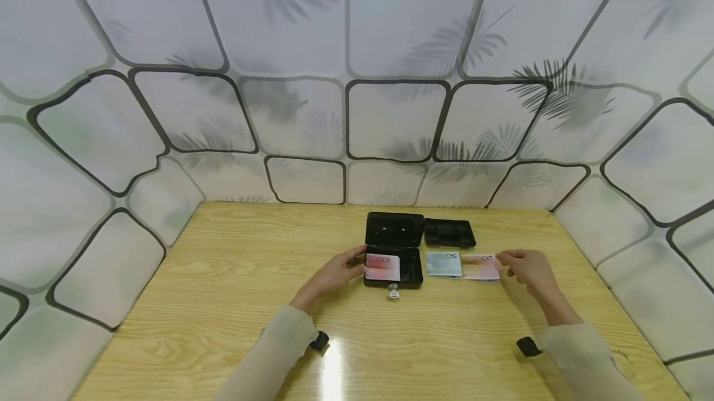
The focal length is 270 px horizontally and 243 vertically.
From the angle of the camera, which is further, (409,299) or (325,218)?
(325,218)

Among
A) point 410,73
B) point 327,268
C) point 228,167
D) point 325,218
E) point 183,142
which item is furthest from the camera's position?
point 325,218

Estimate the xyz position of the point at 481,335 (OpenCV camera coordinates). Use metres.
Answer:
(0.235, 0.284, 0.503)

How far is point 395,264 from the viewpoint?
0.602 meters

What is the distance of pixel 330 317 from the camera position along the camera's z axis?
52.2cm

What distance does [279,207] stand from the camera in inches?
29.44

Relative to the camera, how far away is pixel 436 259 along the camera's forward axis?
0.615m

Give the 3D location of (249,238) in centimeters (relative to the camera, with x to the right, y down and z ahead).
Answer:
(-26.1, 10.4, 65.6)

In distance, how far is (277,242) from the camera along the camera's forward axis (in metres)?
0.649

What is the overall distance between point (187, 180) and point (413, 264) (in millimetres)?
582

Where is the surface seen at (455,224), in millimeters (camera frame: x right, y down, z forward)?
(255, 70, 685)

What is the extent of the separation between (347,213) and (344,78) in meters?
0.391

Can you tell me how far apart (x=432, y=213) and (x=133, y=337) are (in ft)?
2.254

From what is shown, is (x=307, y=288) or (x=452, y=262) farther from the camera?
(x=452, y=262)

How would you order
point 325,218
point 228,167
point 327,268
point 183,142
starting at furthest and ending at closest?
point 325,218 → point 228,167 → point 183,142 → point 327,268

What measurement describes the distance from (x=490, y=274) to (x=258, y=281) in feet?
1.649

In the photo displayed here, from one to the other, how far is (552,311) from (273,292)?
19.84 inches

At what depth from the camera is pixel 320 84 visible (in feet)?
1.572

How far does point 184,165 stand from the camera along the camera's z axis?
62.6cm

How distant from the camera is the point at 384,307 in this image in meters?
0.538

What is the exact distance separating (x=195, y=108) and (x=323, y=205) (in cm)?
38.5

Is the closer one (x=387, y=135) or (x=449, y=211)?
(x=387, y=135)

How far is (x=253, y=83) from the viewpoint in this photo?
18.72 inches
